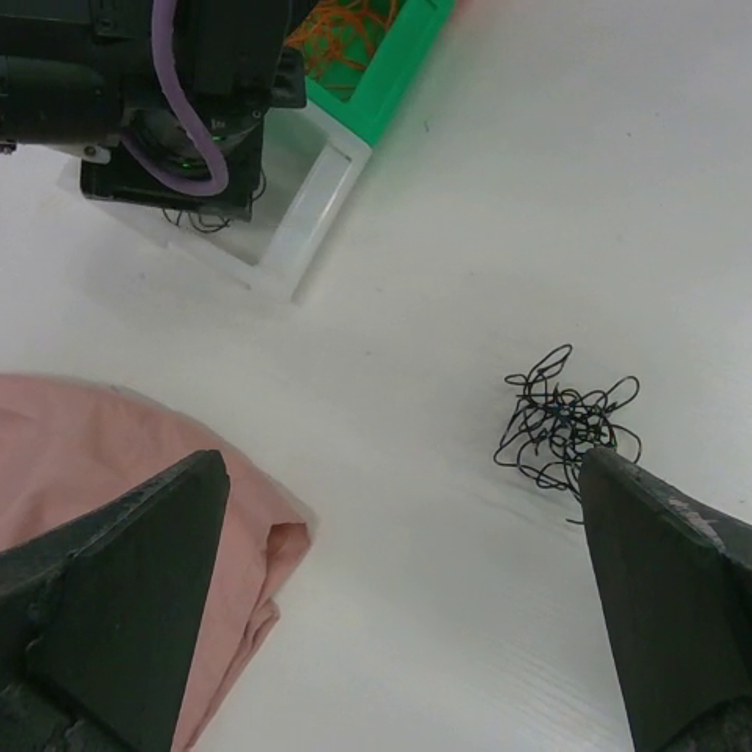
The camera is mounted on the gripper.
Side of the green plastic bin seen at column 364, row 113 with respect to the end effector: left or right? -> left
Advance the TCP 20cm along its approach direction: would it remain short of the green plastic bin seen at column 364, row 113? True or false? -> true
